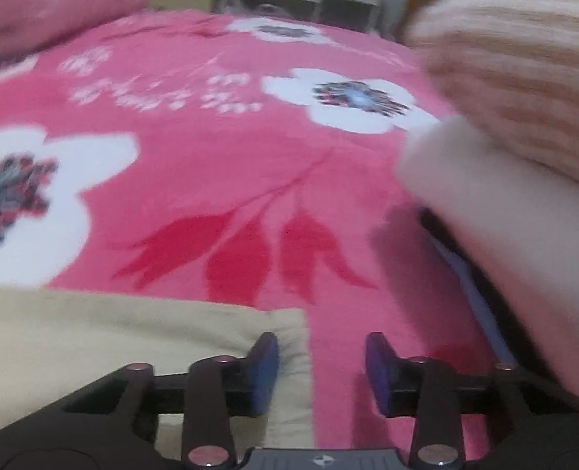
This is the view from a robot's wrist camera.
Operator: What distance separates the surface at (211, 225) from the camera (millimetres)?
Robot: 234 mm, roughly.
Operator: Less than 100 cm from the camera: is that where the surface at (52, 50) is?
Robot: Yes
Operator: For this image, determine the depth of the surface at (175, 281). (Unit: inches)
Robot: It's roughly 8 in from the lens.
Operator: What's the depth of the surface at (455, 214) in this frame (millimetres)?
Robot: Somewhere near 178 mm.
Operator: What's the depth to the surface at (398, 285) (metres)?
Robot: I'd say 0.22 m.
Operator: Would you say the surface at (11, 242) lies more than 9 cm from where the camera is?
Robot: Yes
